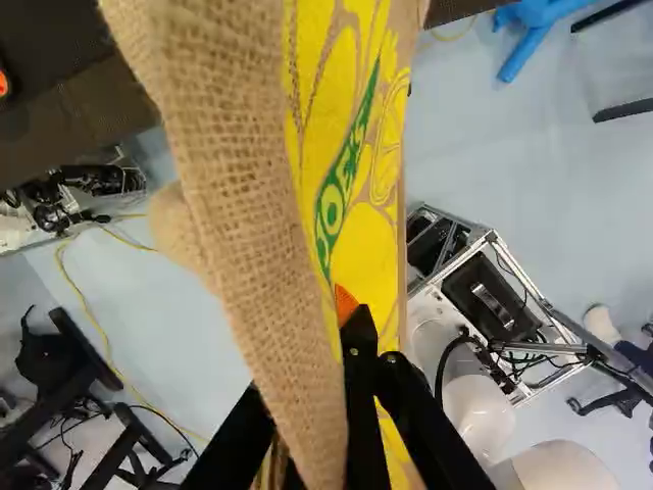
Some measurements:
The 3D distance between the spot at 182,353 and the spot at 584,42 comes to 223.5 centimetres.
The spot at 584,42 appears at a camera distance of 82.7 centimetres.
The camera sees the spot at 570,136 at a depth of 93.2 centimetres.
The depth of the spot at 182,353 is 132.0 centimetres.
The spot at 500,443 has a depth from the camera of 40.5 centimetres.
